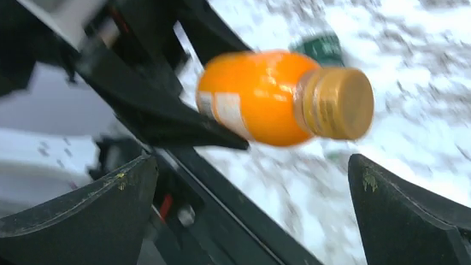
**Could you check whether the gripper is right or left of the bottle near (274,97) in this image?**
left

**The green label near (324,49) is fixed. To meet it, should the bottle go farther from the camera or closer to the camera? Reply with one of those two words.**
farther

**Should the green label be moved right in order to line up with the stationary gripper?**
no

